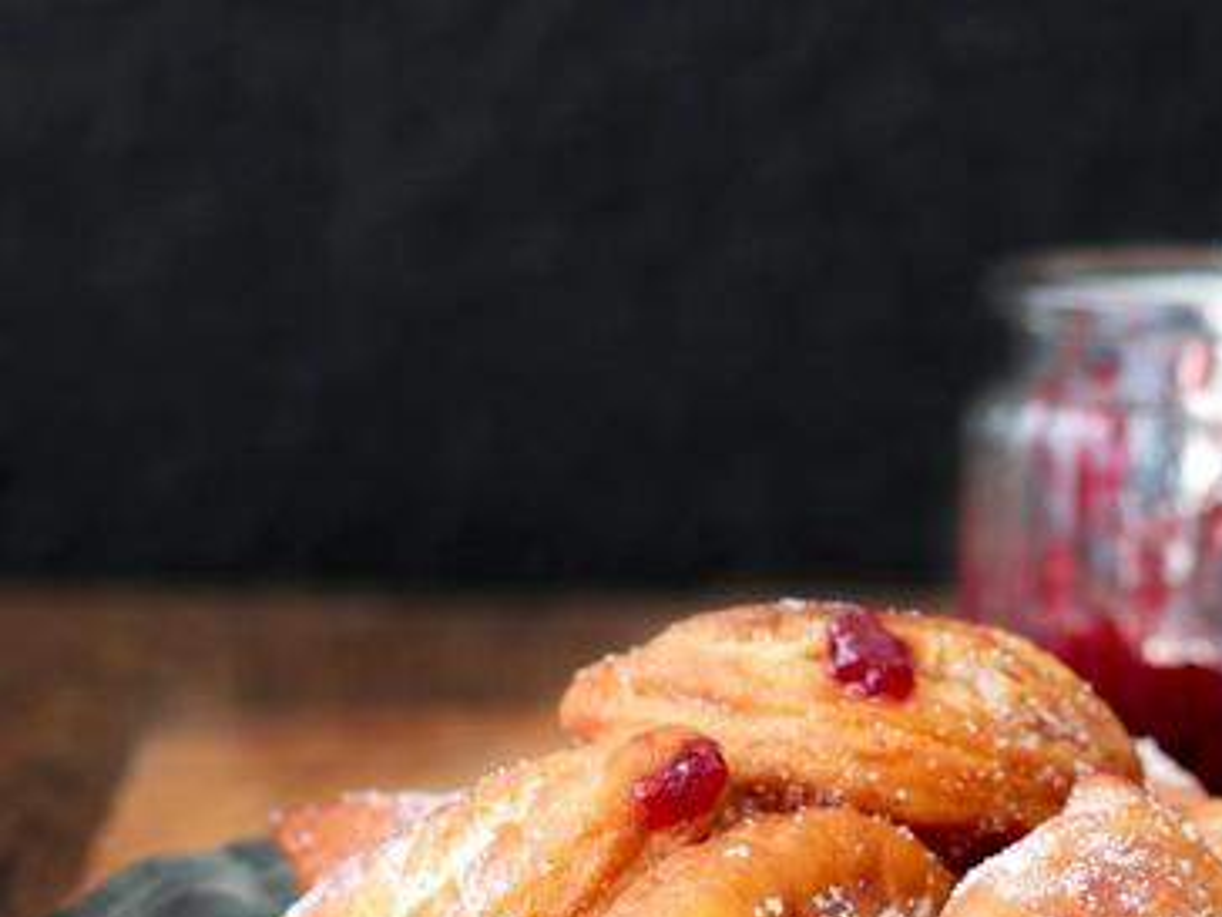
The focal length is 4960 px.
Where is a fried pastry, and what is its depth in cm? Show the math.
Location: (871, 717)
Opposite edges: (575, 676), (1133, 757)
Size in the image = √((1133 − 575)² + (757 − 676)²) = 564 px
Physical size ≈ 8.1 cm
Depth = focal length × physical size / size in the image = 4960 × 8.1 / 564 = 71.2 cm
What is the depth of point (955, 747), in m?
0.709
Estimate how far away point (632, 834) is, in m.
0.684
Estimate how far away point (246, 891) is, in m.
0.783
